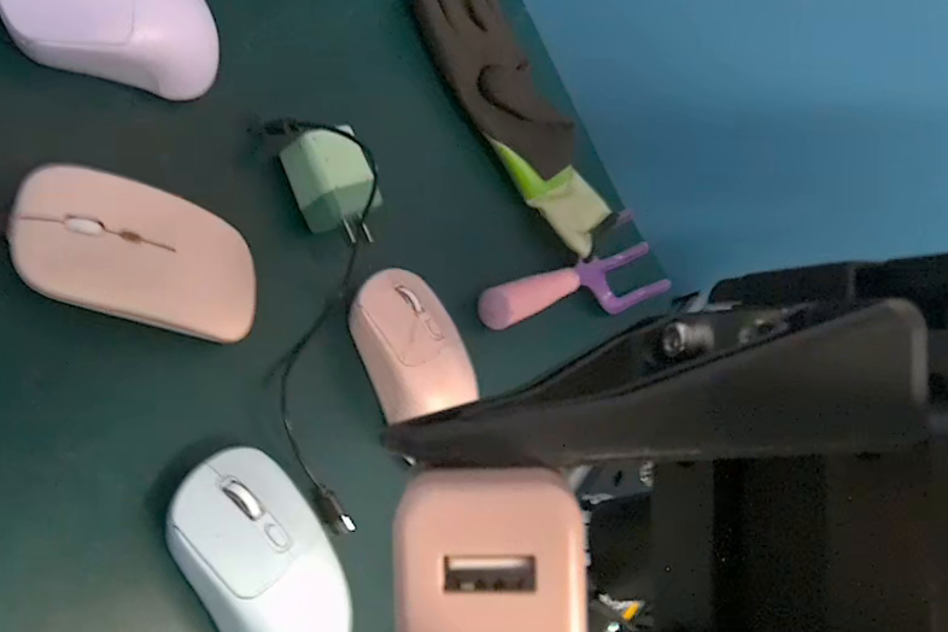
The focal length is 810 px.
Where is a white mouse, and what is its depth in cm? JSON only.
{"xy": [252, 554], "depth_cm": 33.0}
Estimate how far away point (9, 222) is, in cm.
32.0
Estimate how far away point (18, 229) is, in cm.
31.4
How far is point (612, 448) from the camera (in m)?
0.132
